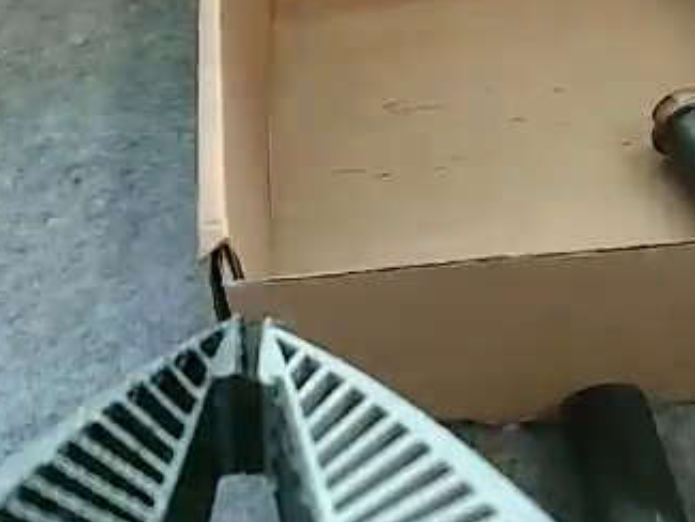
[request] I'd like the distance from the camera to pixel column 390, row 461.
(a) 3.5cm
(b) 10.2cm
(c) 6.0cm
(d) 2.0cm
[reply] (b)
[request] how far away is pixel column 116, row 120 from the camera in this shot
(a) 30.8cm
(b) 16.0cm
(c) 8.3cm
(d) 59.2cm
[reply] (a)
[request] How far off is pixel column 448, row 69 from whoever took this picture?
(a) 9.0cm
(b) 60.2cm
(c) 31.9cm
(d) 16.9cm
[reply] (c)
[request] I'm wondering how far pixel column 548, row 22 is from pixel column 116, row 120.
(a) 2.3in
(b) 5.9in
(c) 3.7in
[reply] (b)
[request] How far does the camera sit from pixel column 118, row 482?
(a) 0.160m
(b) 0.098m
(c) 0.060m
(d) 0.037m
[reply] (b)
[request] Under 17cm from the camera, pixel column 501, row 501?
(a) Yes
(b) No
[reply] (a)
